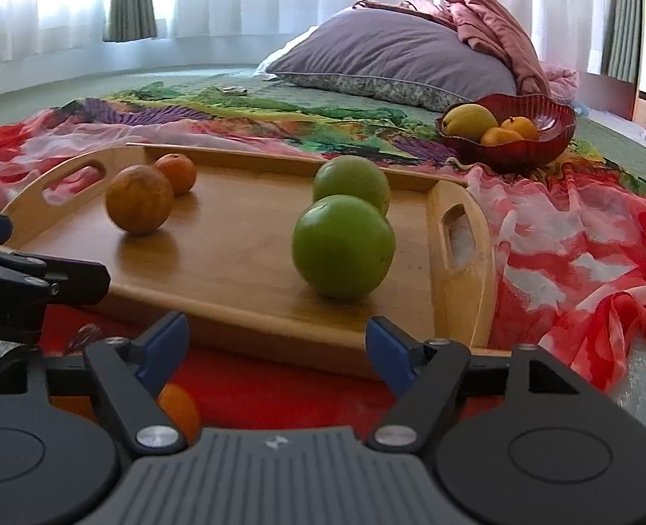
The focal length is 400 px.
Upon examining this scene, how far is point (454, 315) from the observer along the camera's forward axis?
0.215 meters

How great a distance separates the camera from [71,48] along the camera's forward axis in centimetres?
125.9

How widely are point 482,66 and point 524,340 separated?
830 millimetres

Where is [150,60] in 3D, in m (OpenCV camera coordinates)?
(-0.822, -0.971, 1.672)

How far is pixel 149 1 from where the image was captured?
140.3 centimetres

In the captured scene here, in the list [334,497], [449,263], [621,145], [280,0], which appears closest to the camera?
[334,497]

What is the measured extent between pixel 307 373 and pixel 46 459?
0.499 feet

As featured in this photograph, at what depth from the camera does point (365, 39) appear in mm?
923

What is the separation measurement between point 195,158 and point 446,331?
0.321 m

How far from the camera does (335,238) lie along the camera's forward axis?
0.695 ft

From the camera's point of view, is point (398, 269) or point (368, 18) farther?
point (368, 18)

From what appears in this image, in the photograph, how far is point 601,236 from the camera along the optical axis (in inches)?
13.01

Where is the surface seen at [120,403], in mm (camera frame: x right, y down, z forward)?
(-36, 26, 64)

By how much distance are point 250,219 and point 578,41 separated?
1.730m

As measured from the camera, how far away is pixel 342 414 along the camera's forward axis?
173 mm

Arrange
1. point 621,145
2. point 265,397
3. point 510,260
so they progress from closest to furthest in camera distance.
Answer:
1. point 265,397
2. point 510,260
3. point 621,145

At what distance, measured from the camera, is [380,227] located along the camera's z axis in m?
0.213

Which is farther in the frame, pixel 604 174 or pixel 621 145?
pixel 621 145

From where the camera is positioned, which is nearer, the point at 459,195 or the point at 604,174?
the point at 459,195

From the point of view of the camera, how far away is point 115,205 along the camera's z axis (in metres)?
0.256

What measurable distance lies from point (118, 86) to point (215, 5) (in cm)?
71.5

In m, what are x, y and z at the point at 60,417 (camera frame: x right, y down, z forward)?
(-0.043, 0.028, 0.055)

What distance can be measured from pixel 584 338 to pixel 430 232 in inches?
5.82
